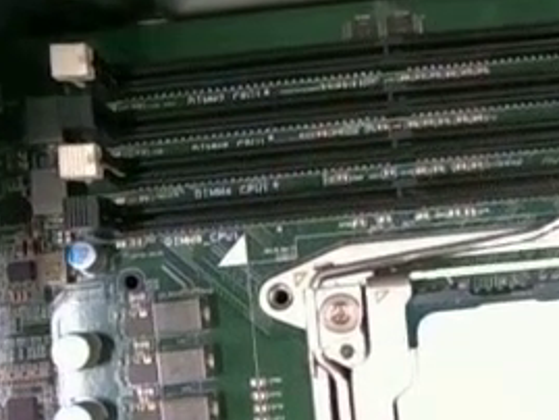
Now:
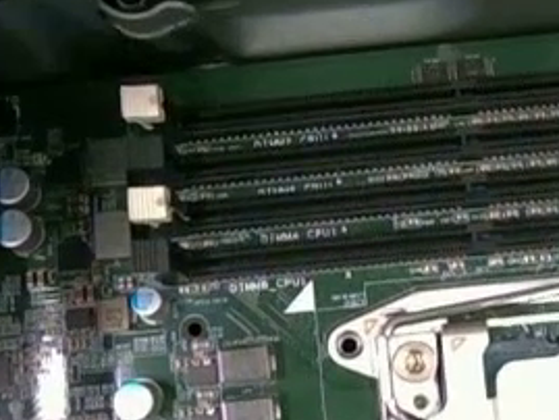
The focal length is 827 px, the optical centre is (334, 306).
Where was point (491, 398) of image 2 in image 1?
[413, 348]
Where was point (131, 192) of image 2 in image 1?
[62, 150]
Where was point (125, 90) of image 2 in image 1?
[54, 49]
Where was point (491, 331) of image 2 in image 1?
[415, 284]
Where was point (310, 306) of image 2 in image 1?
[243, 259]
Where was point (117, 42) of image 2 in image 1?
[51, 0]
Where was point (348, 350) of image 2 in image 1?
[279, 301]
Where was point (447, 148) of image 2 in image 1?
[376, 105]
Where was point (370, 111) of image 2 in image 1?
[301, 68]
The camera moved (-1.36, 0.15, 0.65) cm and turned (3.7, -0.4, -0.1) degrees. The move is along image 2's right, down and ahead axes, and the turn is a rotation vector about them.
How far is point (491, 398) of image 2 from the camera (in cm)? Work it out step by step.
Match in image 1: (413, 348)
Lens distortion: small
Corrected for the turn = (413, 348) rotated by (-3.7, 0.4, 0.1) degrees = (419, 402)
Disparity in x = 419 - 491 = -72 px
Pixels from centre = 419 - 334 = 85 px
Depth = (focal length * move right - pixels from centre * move ahead) / disparity = (827 * (-1.36) - 85 * 0.65) / (-72) = (-1124.72 - 55.25) / (-72) = -1179.97 / (-72) = 16.4 cm
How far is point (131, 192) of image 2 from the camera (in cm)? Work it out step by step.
Match in image 1: (62, 150)
Lens distortion: small
Corrected for the turn = (62, 150) rotated by (-3.7, 0.4, 0.1) degrees = (71, 205)
Disparity in x = 71 - 131 = -60 px
Pixels from centre = 71 - 334 = -263 px
Depth = (focal length * move right - pixels from centre * move ahead) / disparity = (827 * (-1.36) - (-263) * 0.65) / (-60) = (-1124.72 - (-170.95)) / (-60) = -953.77 / (-60) = 15.9 cm
